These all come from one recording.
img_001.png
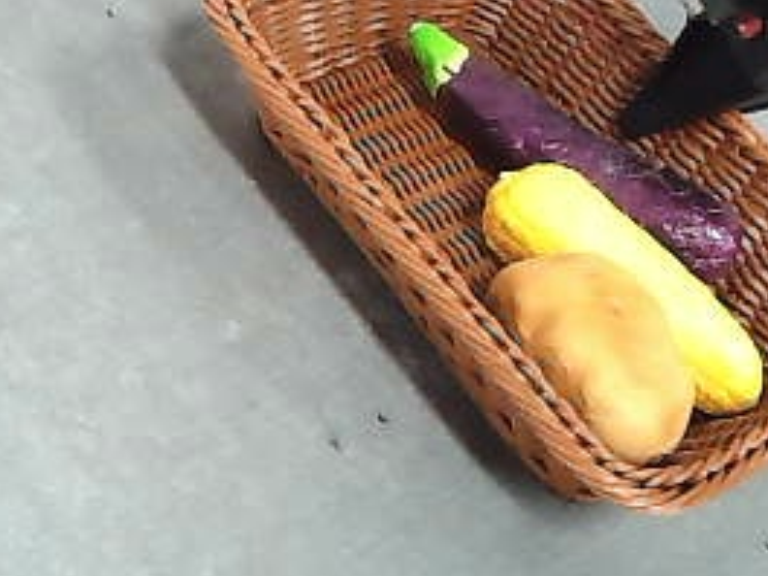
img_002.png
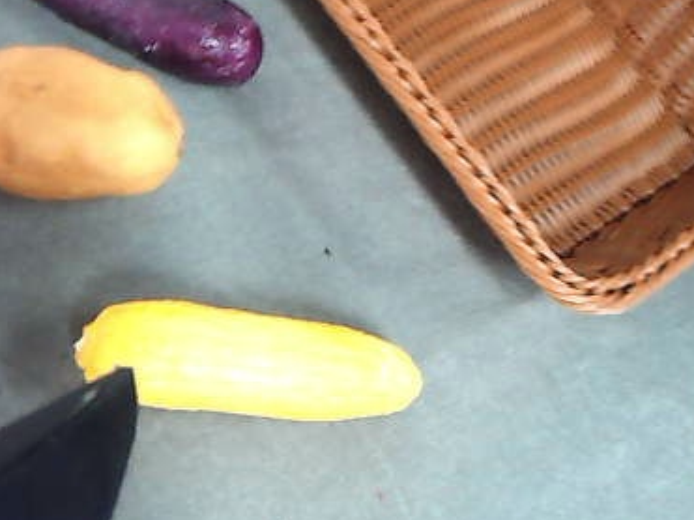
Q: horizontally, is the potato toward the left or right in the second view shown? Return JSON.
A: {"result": "left"}
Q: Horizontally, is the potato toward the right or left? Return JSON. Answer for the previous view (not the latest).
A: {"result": "right"}
